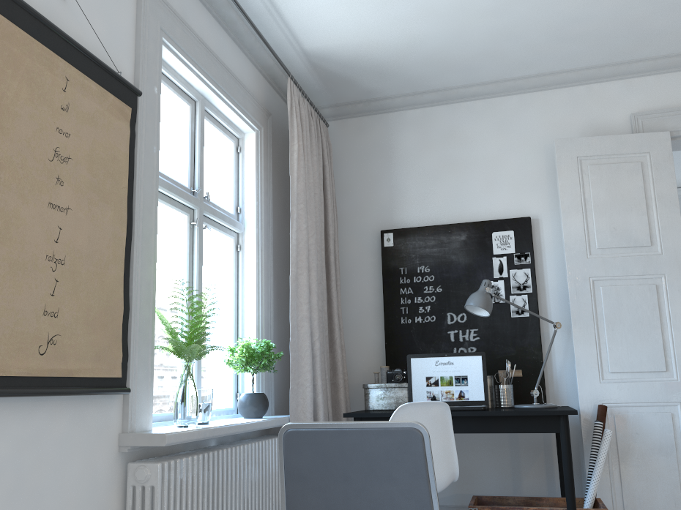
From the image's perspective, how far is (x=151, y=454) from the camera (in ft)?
7.92

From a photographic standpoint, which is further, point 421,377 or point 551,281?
point 551,281

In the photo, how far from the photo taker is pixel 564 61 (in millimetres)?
4010

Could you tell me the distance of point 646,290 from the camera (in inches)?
148

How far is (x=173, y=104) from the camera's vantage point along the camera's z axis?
120 inches

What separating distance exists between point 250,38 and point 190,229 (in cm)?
119

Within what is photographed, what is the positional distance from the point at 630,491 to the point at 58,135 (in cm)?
334

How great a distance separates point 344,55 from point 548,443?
259cm

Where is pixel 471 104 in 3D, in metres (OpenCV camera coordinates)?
(0.87, -1.00, 4.35)

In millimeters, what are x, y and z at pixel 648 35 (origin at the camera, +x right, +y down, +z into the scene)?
(1751, -1249, 3751)

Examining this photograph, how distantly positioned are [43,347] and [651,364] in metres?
3.19

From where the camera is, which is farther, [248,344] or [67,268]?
[248,344]

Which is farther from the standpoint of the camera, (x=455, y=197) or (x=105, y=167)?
(x=455, y=197)

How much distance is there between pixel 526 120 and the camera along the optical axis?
13.9 ft

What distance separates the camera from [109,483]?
2155 millimetres

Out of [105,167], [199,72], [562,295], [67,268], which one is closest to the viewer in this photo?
[67,268]

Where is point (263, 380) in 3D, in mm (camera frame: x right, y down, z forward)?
(-414, 676, 3489)

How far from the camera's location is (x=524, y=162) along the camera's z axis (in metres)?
4.19

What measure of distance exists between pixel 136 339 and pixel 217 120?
59.8 inches

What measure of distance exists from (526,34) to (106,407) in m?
2.96

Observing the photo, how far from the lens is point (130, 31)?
2.52 metres

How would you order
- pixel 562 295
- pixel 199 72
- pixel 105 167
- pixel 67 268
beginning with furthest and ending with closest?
pixel 562 295
pixel 199 72
pixel 105 167
pixel 67 268

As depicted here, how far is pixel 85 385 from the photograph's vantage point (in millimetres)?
2023
